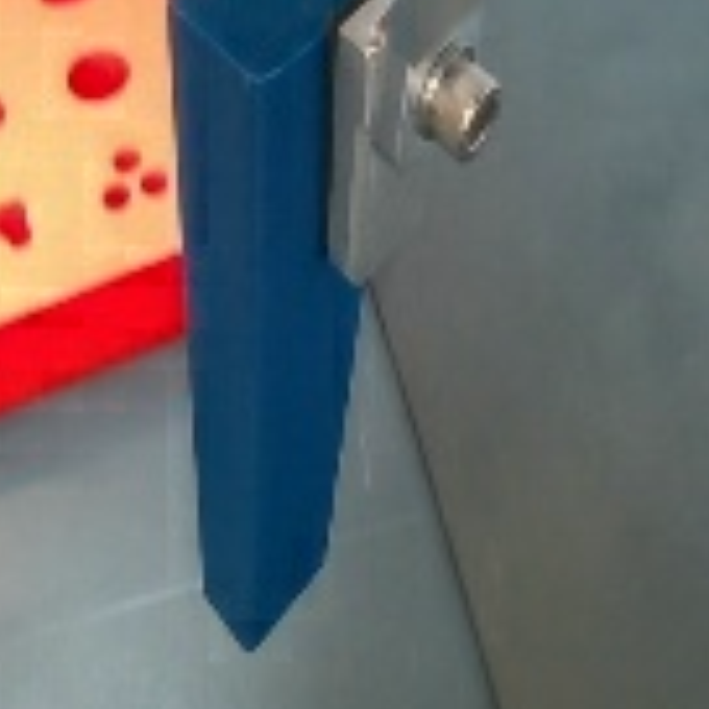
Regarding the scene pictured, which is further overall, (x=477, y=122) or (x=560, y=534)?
(x=560, y=534)

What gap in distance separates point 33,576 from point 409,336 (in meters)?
0.200

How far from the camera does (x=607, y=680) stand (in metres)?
0.315

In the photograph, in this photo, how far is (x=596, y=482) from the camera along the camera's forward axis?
1.091 feet

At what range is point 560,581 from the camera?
0.335m

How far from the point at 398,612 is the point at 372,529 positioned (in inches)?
1.27

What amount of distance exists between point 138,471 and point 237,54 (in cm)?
29.2

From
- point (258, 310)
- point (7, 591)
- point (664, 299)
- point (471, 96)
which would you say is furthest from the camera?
point (7, 591)

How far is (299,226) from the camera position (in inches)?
5.48

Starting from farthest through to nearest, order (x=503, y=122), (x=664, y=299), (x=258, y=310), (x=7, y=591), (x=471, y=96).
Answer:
(x=503, y=122) → (x=7, y=591) → (x=664, y=299) → (x=258, y=310) → (x=471, y=96)

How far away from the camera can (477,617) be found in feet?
1.178

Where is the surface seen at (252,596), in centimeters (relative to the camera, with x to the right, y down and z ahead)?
(-2.6, 4.6, 20.6)

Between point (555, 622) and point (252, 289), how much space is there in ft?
0.761

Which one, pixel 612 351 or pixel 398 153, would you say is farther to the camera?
pixel 612 351

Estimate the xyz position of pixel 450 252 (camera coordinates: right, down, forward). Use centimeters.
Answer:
(4.7, -3.8, 40.9)

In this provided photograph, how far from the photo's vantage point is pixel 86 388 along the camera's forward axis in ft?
1.323

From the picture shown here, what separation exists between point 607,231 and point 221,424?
229mm

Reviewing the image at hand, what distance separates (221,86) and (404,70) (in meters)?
0.027

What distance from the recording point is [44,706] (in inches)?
13.01

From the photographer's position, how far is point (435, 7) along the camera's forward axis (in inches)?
4.46

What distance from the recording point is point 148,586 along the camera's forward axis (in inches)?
14.13

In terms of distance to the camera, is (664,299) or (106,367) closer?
(664,299)

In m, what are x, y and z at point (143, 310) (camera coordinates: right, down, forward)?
(-0.105, -0.017, 0.397)
